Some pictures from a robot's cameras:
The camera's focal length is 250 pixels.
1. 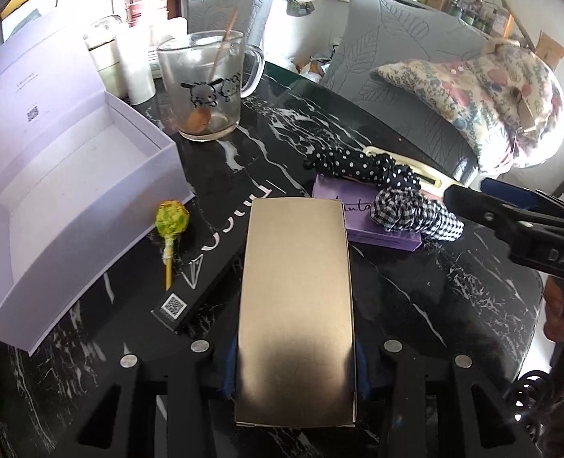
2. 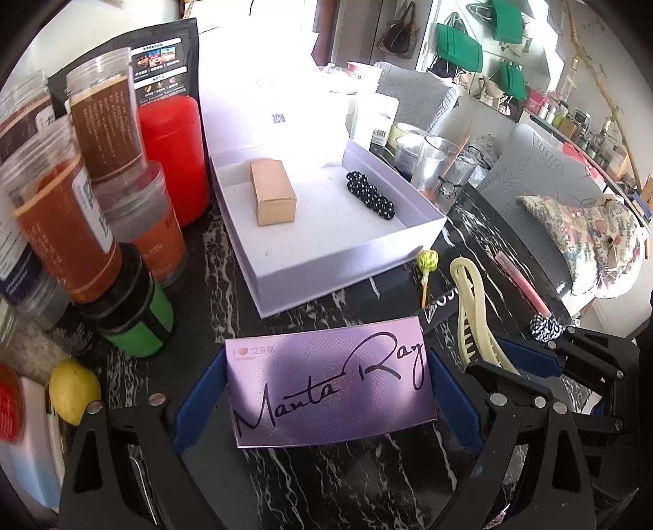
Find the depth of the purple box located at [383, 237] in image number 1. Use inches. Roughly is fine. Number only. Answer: 7
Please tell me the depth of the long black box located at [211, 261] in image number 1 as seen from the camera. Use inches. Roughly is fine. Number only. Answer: 6
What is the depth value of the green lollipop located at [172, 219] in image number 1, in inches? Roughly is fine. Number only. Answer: 6
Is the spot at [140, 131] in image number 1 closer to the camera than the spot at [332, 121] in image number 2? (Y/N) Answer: Y.
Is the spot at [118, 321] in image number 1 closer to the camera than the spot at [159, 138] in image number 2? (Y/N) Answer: Y.
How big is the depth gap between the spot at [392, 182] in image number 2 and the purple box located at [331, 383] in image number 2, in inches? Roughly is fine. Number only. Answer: 9
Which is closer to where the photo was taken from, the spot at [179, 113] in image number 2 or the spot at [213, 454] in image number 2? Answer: spot at [213, 454] in image number 2
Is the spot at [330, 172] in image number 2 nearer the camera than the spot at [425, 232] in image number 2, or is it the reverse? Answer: spot at [425, 232] in image number 2
